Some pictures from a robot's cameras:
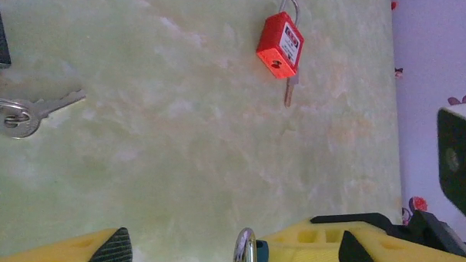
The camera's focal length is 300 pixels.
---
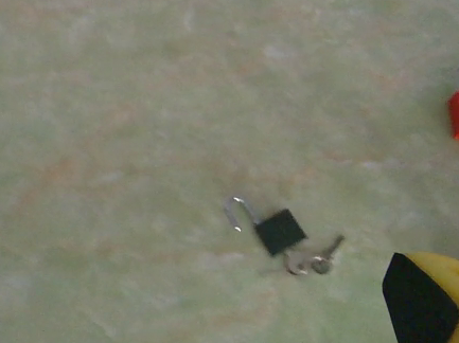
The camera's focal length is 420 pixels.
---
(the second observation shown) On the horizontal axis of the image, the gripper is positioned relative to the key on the left.
